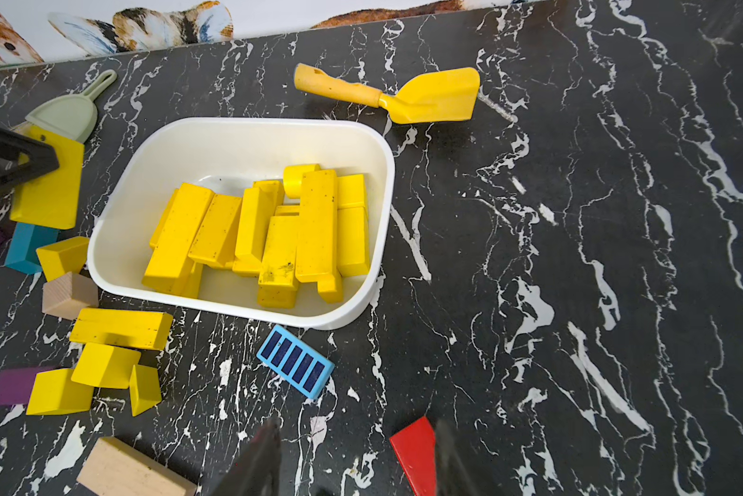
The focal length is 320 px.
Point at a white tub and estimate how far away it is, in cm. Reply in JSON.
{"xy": [221, 154], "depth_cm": 32.7}
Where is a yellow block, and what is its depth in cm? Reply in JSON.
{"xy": [60, 395], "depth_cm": 25.6}
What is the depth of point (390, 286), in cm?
27.5
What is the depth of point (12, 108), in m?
0.471
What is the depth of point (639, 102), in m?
0.305
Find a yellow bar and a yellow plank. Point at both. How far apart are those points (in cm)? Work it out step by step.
Yellow bar: pixel (211, 251), depth ≈ 26.5 cm
Yellow plank: pixel (316, 257), depth ≈ 24.5 cm
Gap across the image ≈ 8.9 cm
Depth gap = 26.5 − 24.5 = 2.0 cm
Total distance = √(gap across the image² + depth gap²) = √(8.9² + 2.0²) = 9.1 cm
